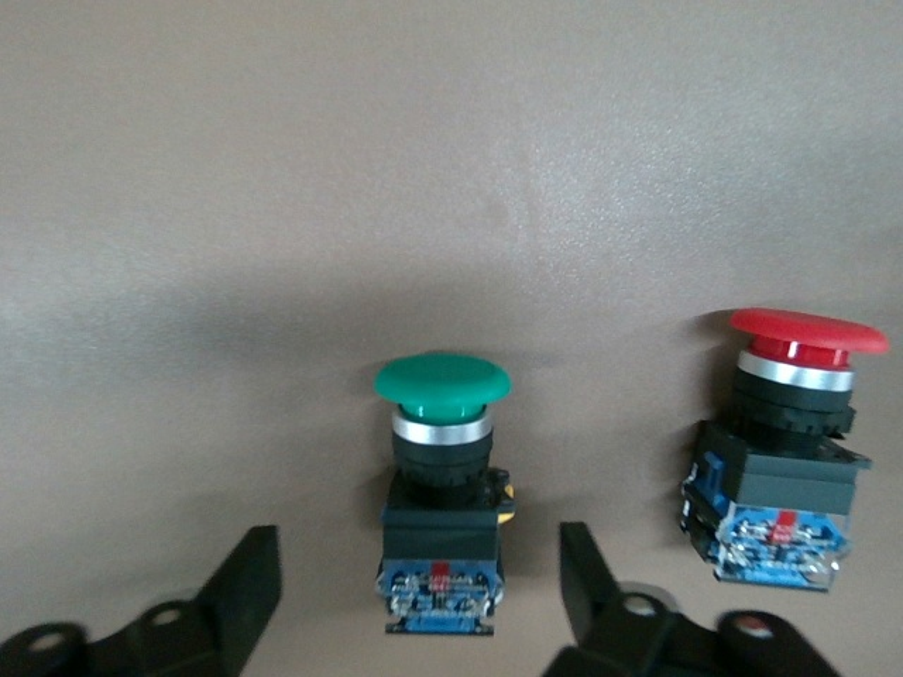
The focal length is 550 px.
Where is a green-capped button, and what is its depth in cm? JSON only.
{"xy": [443, 388], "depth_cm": 14.4}
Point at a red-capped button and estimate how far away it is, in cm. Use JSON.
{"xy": [804, 339], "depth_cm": 14.4}
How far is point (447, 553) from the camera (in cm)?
15.0
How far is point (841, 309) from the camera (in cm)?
16.9
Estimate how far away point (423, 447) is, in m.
0.15
